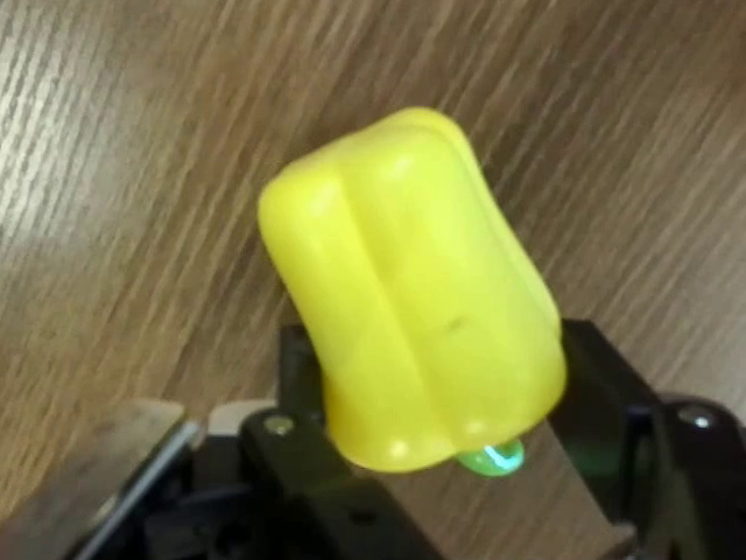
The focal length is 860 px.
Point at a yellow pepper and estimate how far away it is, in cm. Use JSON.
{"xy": [413, 281], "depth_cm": 15.8}
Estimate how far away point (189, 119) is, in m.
0.20
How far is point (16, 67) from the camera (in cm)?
19.4
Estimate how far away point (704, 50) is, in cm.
19.4
